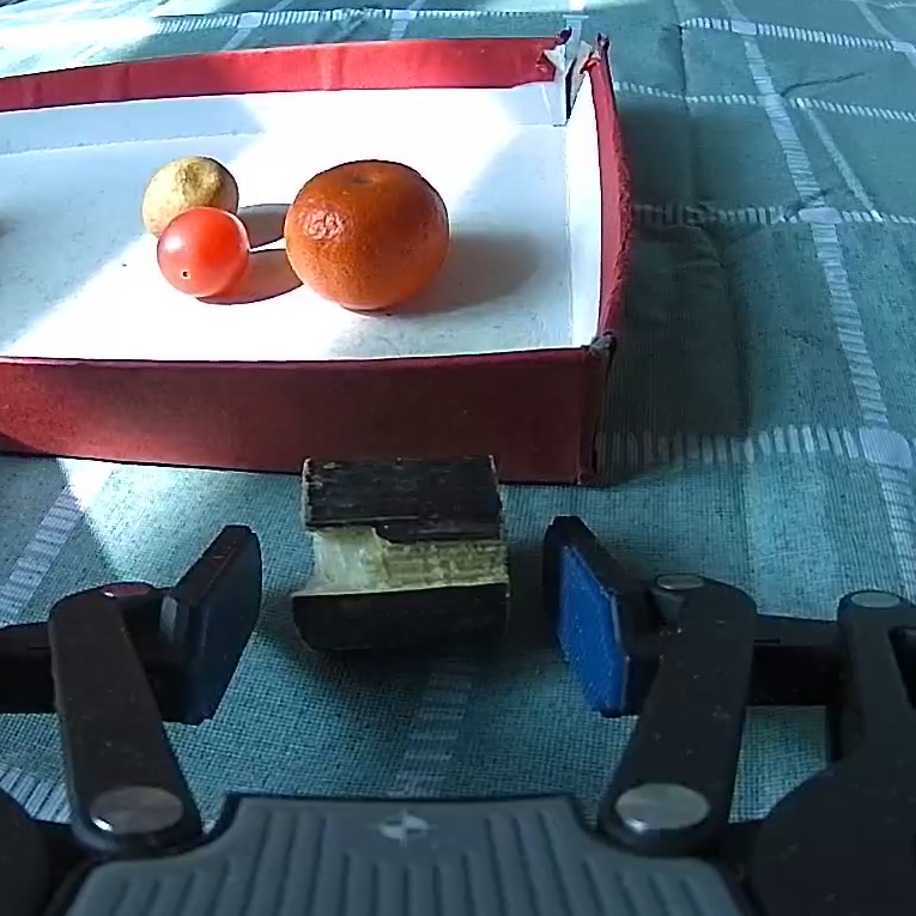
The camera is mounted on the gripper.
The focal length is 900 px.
**Reading the objects left to right like words in a sentence, does the red cherry tomato at <201, 250> come after or before the orange at <366, 234>?**
before

**Pulling a string tight with the orange at <366, 234> as the anchor and the red cherry tomato at <201, 250> as the far end, which way does it stretch in the image, right or left?**
left

